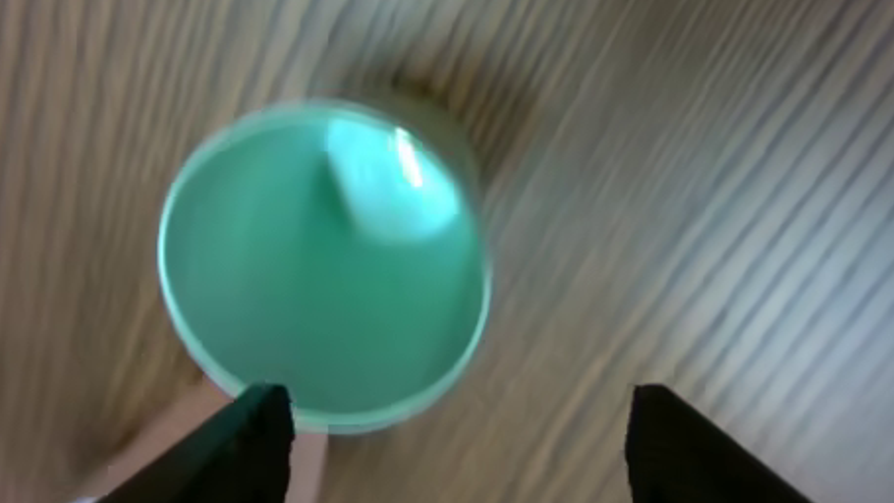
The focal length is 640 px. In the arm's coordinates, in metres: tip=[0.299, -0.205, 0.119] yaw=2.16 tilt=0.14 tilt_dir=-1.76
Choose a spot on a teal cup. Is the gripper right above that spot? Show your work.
Teal cup: at (325, 258)
Going straight down, the gripper lands at: (487, 170)
Error right in the image ≈ -0.049 m
Error up in the image ≈ -0.023 m
Image right, in the arm's axes = (cos(yaw), sin(yaw)) = (cos(2.16), sin(2.16)) = (-0.556, 0.831)
Image up, in the arm's axes = (-sin(yaw), cos(yaw)) = (-0.831, -0.556)
Move = error right · image right + error up · image up = -0.049 · (-0.556, 0.831) + (-0.023) · (-0.831, -0.556) = (0.046, -0.028) m
New position = tip + move = (0.299, -0.205) + (0.046, -0.028) = (0.345, -0.233) m
Length of the move = √(0.046² + (-0.028)²) = 0.054 m
Lined up (within 0.02 m)? 0.054 ≥ 0.02, so no
